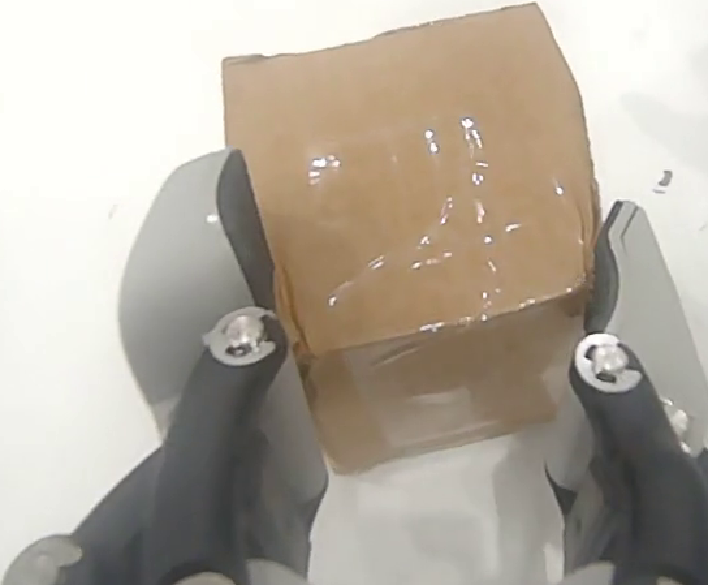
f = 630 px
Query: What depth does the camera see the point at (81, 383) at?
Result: around 22 centimeters
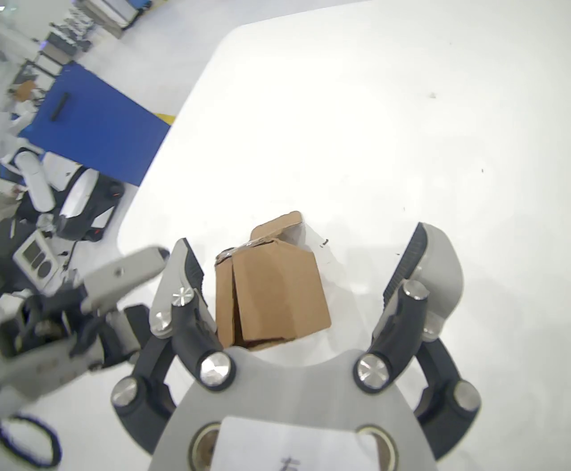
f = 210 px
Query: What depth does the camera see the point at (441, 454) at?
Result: around 5 centimeters
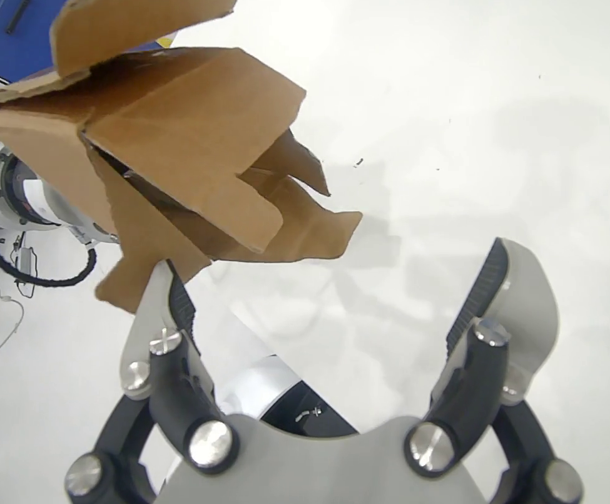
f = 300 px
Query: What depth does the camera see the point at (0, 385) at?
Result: around 237 centimeters
